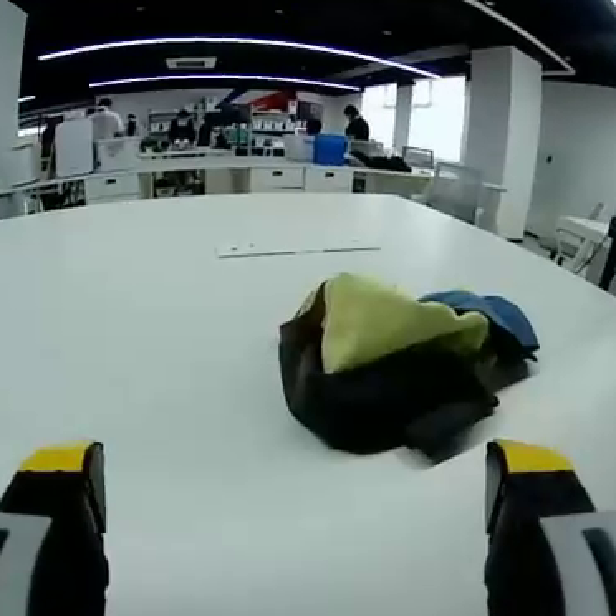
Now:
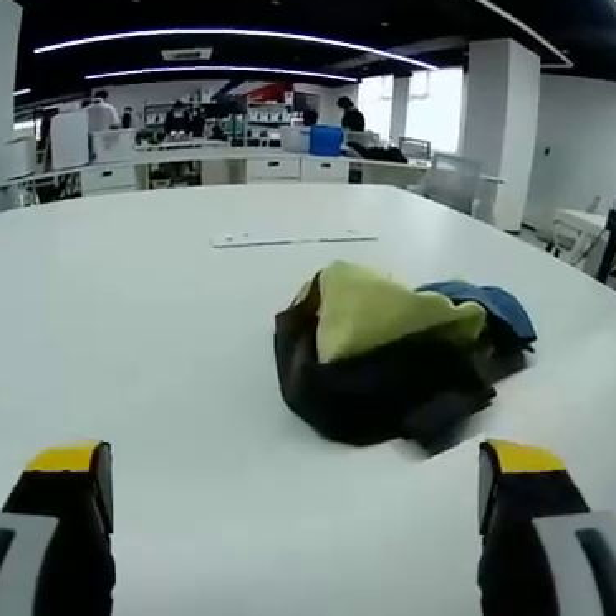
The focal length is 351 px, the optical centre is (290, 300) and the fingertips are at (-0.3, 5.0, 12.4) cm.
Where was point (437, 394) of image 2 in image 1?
[441, 404]
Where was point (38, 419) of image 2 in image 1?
[39, 422]
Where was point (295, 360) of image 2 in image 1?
[300, 369]
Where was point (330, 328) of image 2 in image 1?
[335, 339]
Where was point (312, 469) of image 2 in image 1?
[315, 476]
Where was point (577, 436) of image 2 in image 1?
[580, 443]
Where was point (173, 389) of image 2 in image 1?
[176, 397]
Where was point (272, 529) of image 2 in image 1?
[274, 533]
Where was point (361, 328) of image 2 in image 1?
[365, 339]
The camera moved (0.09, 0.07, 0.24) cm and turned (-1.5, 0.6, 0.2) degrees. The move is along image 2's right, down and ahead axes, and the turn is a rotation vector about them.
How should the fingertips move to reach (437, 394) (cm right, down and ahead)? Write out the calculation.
In image 1: (441, 404)
Lens distortion: too large to triangulate
Depth by eye ≈ 22.1 cm
Right of the camera ≈ 10.2 cm
Down from the camera ≈ 6.6 cm
From the fingertips = (right, down, depth) - fingertips = (10.2, 6.6, 22.1) - (-0.3, 5.0, 12.4) = (10.5, 1.6, 9.7) cm
Between the fingers? no
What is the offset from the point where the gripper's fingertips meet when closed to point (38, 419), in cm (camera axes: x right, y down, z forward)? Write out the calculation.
In image 1: (39, 422)
Lens distortion: too large to triangulate
Depth by eye ≈ 20.4 cm
Right of the camera ≈ -19.1 cm
Down from the camera ≈ 9.1 cm
From the fingertips = (right, down, depth) - fingertips = (-19.1, 9.1, 20.4) - (-0.3, 5.0, 12.4) = (-18.8, 4.1, 8.0) cm
Between the fingers? no
